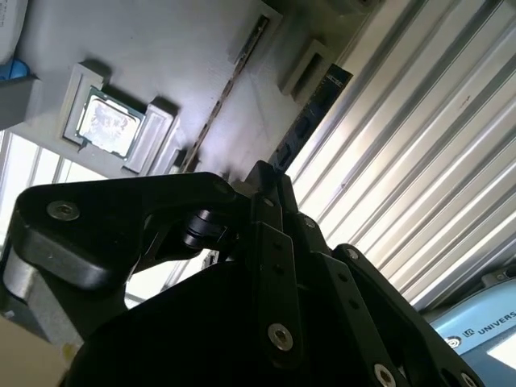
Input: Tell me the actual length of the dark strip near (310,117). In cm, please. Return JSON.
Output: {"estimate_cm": 5.1}
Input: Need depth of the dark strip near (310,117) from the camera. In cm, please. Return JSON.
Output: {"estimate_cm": 14.1}
